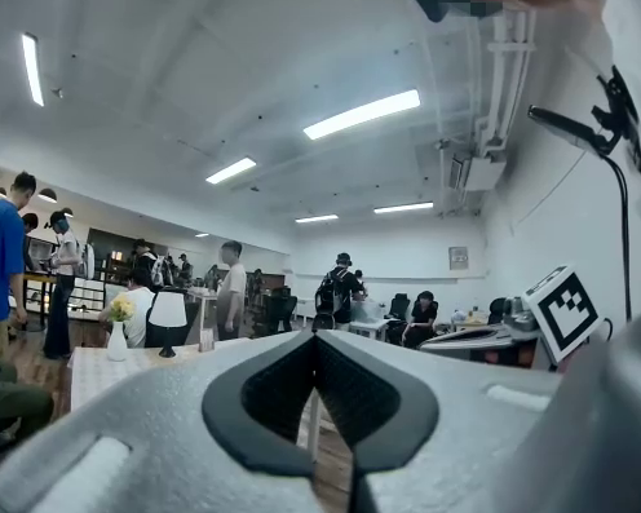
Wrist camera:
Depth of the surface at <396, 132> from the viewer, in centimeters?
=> 253.8 cm
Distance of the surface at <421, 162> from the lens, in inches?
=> 122.2 in
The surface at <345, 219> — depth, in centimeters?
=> 567.5 cm
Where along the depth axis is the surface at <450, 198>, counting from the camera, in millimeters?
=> 3917 mm
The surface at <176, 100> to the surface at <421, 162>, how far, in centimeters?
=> 430.9 cm
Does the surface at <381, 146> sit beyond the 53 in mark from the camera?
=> yes
